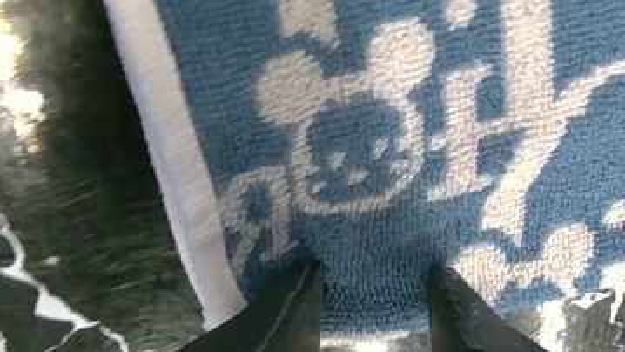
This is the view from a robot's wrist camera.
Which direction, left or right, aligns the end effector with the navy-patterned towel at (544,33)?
Right

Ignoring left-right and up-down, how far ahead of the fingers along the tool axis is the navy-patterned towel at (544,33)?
26mm

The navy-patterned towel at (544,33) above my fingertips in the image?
Yes

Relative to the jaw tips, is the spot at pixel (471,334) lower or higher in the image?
Lower

